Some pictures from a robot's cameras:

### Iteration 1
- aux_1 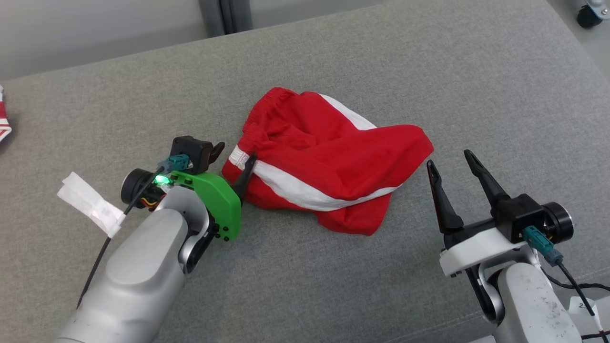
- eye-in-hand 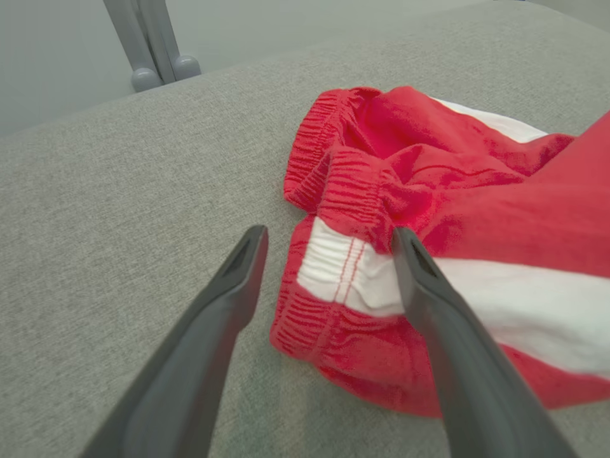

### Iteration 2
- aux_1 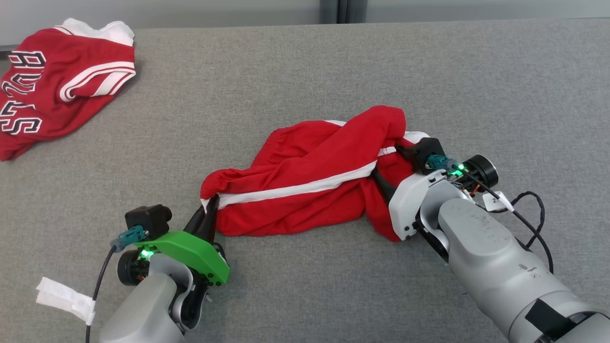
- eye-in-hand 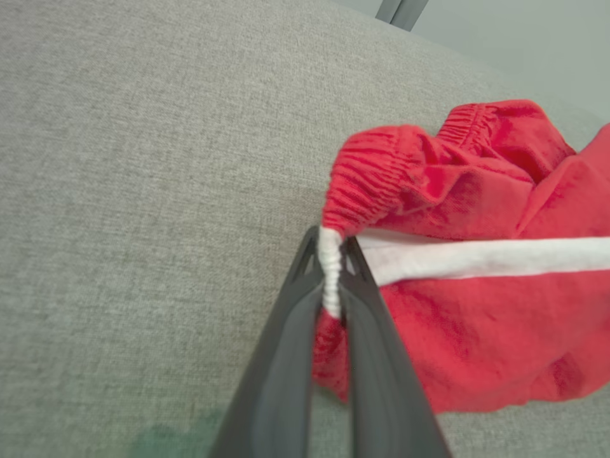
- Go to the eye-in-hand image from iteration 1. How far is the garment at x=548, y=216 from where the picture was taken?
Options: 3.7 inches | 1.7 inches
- 3.7 inches
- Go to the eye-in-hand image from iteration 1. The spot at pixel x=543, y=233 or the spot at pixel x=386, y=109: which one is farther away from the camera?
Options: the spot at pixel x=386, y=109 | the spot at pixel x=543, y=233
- the spot at pixel x=386, y=109
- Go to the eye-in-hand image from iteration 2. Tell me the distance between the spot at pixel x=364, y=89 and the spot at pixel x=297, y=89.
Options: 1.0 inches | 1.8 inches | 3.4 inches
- 1.8 inches
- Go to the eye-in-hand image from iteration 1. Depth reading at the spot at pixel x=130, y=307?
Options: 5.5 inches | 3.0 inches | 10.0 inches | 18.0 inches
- 5.5 inches
